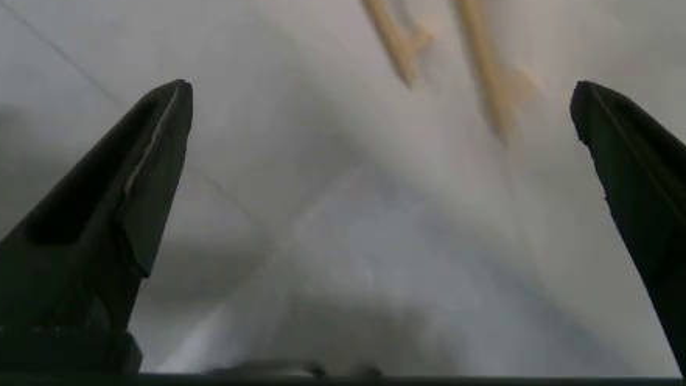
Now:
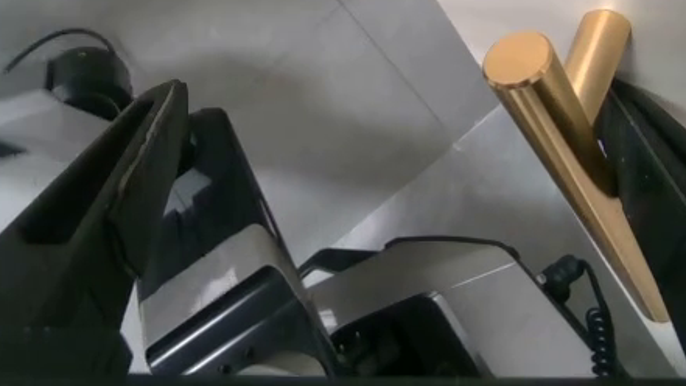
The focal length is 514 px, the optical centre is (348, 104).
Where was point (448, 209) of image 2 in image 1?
[277, 311]
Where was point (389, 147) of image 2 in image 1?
[213, 260]
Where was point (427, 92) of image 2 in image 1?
[242, 205]
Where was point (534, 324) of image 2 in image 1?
out of view
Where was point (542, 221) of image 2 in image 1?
[359, 311]
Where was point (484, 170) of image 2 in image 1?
[306, 267]
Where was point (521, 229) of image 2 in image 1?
[343, 321]
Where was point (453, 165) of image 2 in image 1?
[278, 266]
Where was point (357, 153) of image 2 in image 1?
[179, 272]
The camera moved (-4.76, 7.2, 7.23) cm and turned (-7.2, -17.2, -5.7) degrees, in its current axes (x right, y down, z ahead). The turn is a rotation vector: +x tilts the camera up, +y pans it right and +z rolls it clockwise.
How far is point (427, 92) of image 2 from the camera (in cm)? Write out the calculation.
Match in image 1: (242, 205)
Lens distortion: small
Without the rotation = (242, 205) rotated by (7.2, 17.2, 5.7) degrees = (392, 135)
Disparity in y = 135 − 92 = 43 px
Pixels from centre = 135 − 104 = 31 px
Depth = (focal length × move down − pixels from centre × move ahead) ÷ disparity = (514 × 7.2 − 31 × 7.23) ÷ 43 = (3700.8 − 224.13) ÷ 43 = 3476.67 ÷ 43 = 80.9 cm
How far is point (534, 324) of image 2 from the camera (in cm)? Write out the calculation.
Match in image 1: out of view, so can't triangulate
Depth ≈ 70.8 cm
